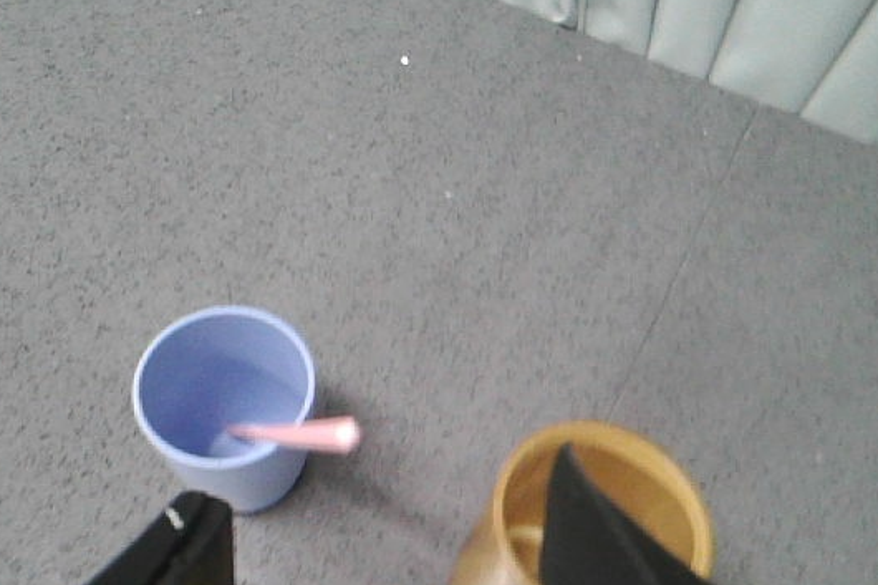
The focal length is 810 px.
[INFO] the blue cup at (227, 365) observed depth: 0.407 m
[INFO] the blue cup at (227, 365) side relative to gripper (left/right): left
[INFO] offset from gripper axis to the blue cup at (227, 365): left by 0.075 m; down by 0.093 m
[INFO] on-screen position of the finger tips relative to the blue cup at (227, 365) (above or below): below
